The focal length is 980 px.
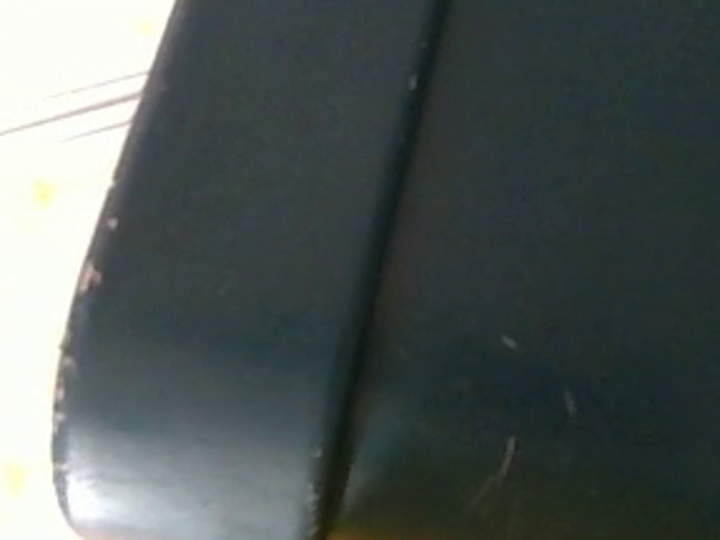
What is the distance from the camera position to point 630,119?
74mm

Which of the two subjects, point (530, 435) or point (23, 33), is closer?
point (530, 435)

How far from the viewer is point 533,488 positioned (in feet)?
0.225

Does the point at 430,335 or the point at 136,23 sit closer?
the point at 430,335

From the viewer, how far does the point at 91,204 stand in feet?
2.700

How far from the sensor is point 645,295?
7.0 cm

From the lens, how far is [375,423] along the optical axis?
0.068 m

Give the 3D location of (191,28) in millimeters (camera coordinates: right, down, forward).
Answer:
(-11, -16, 70)

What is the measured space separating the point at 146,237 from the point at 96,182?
31.05 inches

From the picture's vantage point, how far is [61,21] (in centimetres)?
74.4

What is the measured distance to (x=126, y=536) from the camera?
0.072 metres

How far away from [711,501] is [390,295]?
2.7 cm

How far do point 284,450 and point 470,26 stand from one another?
34mm

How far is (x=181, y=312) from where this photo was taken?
6.5 cm

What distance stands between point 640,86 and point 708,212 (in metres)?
0.011

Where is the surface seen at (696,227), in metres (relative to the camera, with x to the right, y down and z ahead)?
(0.025, -0.003, 0.071)

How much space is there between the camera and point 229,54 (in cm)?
7.0

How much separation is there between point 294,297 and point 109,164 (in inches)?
31.27

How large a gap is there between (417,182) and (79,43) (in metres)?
0.750

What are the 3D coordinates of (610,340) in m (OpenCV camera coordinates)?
(0.018, 0.005, 0.069)
